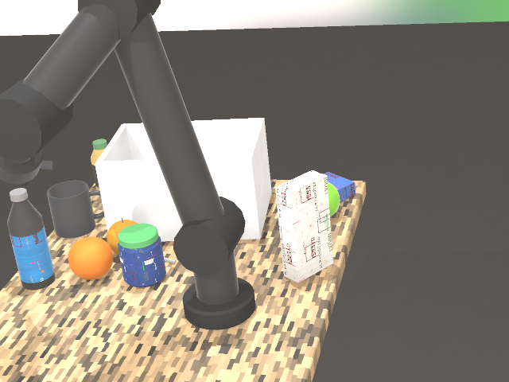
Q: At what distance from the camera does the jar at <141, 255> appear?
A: 1.63 m
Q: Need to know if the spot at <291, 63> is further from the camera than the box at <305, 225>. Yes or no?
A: Yes
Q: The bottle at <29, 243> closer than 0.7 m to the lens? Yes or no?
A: No
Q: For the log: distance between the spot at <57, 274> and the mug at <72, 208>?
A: 0.16 m
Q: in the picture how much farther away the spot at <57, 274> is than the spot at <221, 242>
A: 0.29 m
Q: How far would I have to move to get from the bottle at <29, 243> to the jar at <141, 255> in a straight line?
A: 0.20 m
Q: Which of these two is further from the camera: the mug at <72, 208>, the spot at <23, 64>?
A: The spot at <23, 64>
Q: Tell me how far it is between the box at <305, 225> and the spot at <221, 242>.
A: 0.20 m
